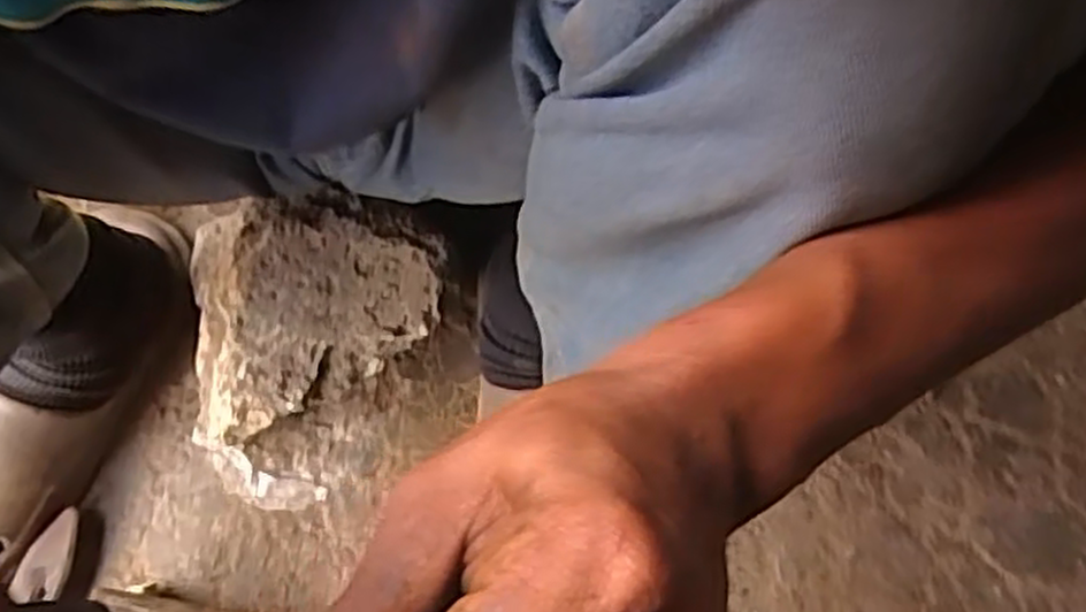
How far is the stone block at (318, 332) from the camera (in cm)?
59.9
